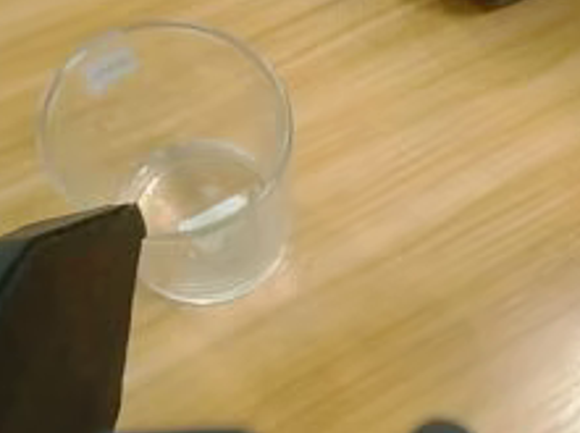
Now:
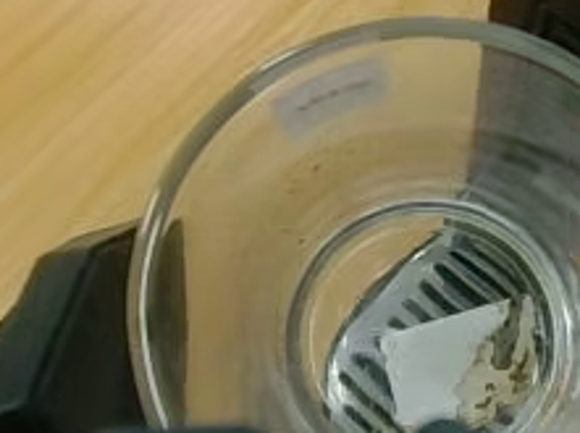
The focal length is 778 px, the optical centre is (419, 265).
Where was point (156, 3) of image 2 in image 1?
out of view
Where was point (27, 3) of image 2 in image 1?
out of view
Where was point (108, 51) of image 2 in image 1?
out of view
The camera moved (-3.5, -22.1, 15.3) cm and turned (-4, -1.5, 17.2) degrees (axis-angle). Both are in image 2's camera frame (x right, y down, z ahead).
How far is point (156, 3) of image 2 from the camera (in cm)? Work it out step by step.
In image 1: out of view, so can't triangulate
Estimated depth ≈ 23.3 cm
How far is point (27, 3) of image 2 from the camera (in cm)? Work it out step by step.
In image 1: out of view, so can't triangulate
Estimated depth ≈ 23.2 cm
